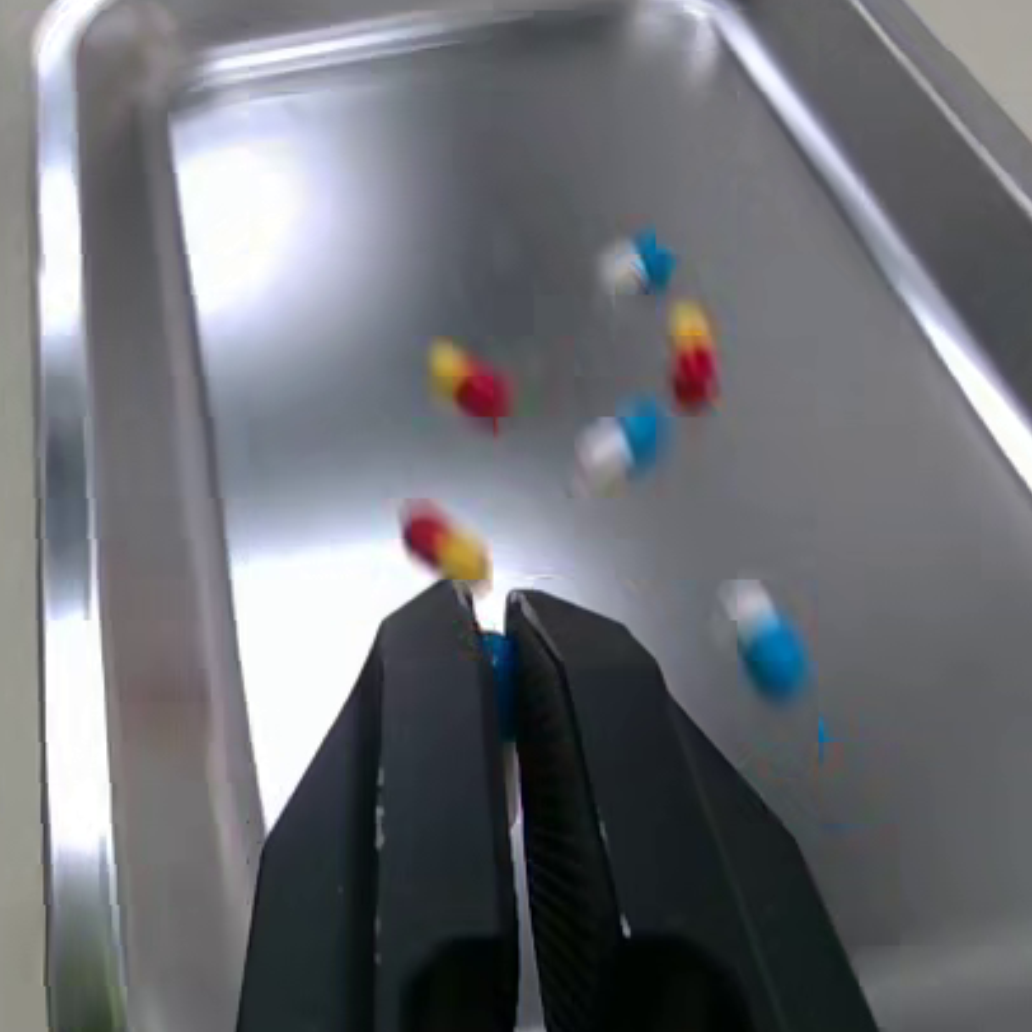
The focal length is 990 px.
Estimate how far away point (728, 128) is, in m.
0.251
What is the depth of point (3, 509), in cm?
20.2
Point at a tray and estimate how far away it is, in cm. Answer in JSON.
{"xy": [329, 151], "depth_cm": 25.4}
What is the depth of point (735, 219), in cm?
23.4
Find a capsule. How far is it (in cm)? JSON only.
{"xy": [443, 545], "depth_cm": 19.0}
